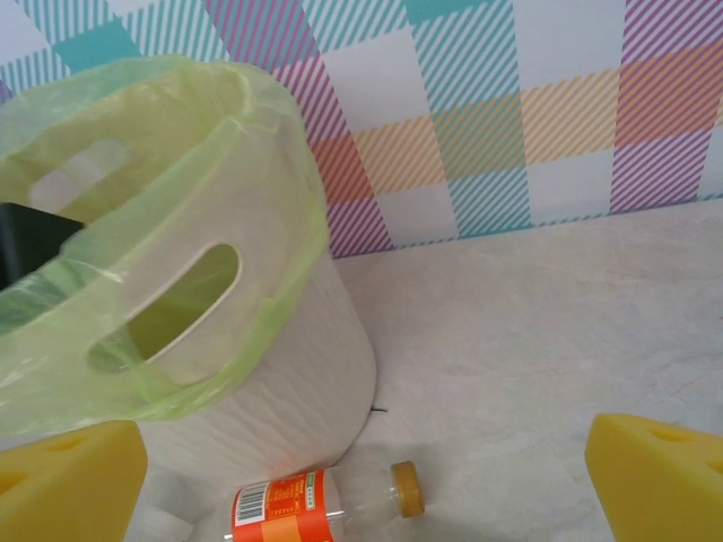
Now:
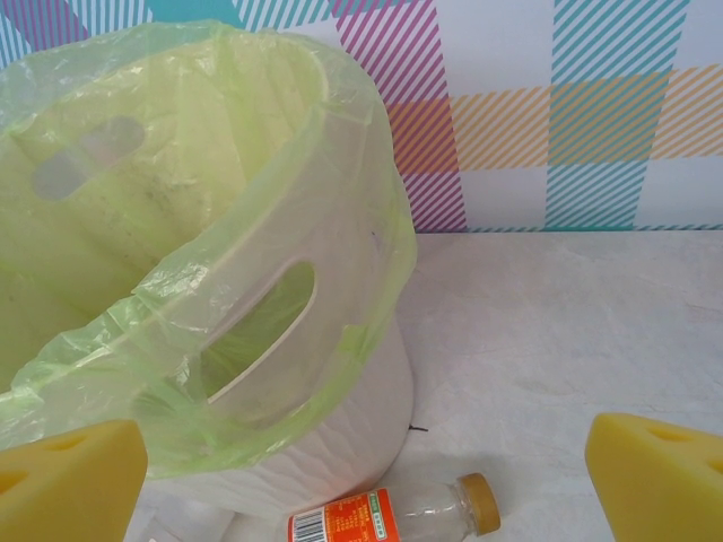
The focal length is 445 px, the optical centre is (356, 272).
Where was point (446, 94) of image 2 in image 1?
[348, 130]
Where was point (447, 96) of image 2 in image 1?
[350, 132]
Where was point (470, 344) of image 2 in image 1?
[401, 344]
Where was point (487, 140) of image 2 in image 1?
[391, 165]
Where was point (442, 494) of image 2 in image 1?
[383, 478]
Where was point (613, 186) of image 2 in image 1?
[505, 192]
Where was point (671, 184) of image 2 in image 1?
[550, 184]
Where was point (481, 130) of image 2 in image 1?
[384, 157]
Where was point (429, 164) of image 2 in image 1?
[348, 192]
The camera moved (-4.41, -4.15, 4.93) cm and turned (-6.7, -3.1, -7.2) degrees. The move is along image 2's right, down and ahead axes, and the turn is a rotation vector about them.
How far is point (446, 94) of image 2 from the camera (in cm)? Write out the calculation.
Same point in image 1: (348, 130)
Lens distortion: small
Without the rotation = (348, 130) rotated by (6.7, 3.1, 7.2) degrees = (394, 72)
Disparity in x = 394 - 446 = -52 px
Pixels from centre = 394 - 356 = 38 px
Depth = (focal length × move right - pixels from centre × move ahead) / disparity = (445 × (-4.41) - 38 × 4.93) / (-52) = (-1962.45 - 187.34) / (-52) = -2149.79 / (-52) = 41.3 cm
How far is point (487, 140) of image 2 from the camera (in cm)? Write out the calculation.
Same point in image 1: (391, 165)
Lens distortion: small
Without the rotation = (391, 165) rotated by (6.7, 3.1, 7.2) degrees = (434, 114)
Disparity in x = 434 - 487 = -53 px
Pixels from centre = 434 - 356 = 78 px
Depth = (focal length × move right - pixels from centre × move ahead) / disparity = (445 × (-4.41) - 78 × 4.93) / (-53) = (-1962.45 - 384.54) / (-53) = -2346.99 / (-53) = 44.3 cm
